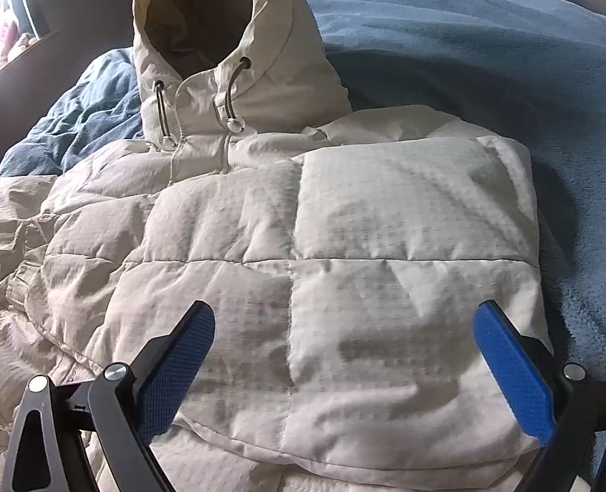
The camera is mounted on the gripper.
<question>Is the blanket at 581,127 nearer than 39 cm to the camera or not?</question>
<answer>yes</answer>
<question>I want the depth gap: how far behind the hooded puffer jacket at 325,253 is the spot at 215,91? (in centimeters)</question>
<answer>12 cm</answer>
